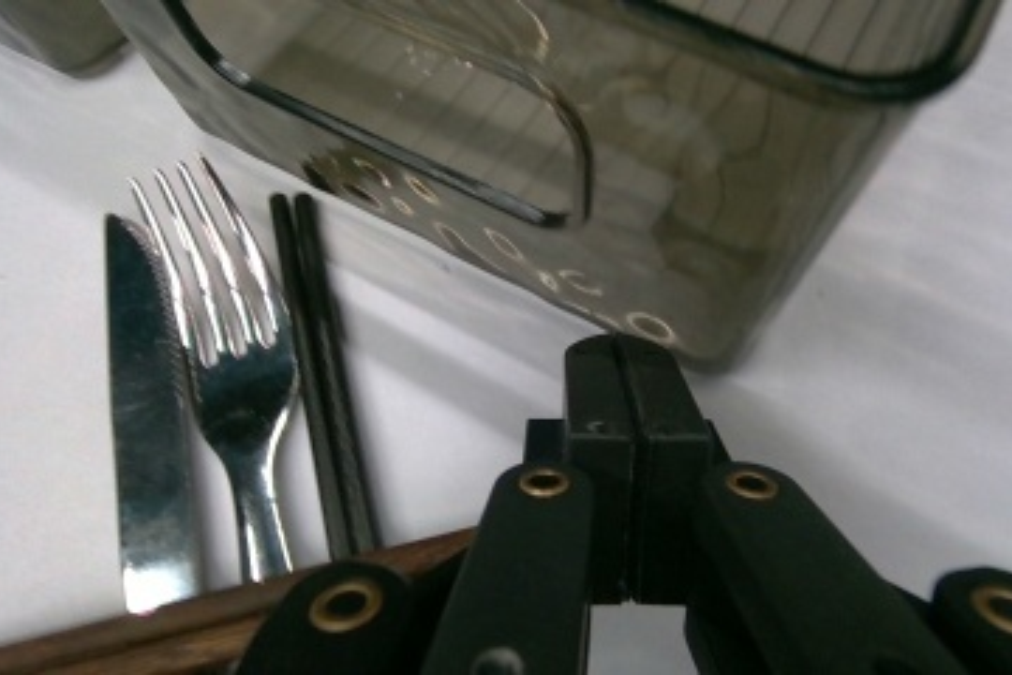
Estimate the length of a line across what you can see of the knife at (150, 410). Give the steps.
Actual size ≈ 1.6 cm
Edge pixels: (111, 414), (190, 408)
Apparent size = √((190 - 111)² + (414 - 408)²) = 79 px
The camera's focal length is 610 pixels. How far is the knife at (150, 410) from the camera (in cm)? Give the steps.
Depth = focal length · actual size / apparent size = 610 · 1.6 / 79 = 12.4 cm
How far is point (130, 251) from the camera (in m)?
0.142
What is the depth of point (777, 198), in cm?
7.3
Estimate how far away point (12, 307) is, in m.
0.139
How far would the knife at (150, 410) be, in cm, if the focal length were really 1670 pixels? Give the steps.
Depth = focal length · actual size / apparent size = 1670 · 1.6 / 79 = 33.8 cm
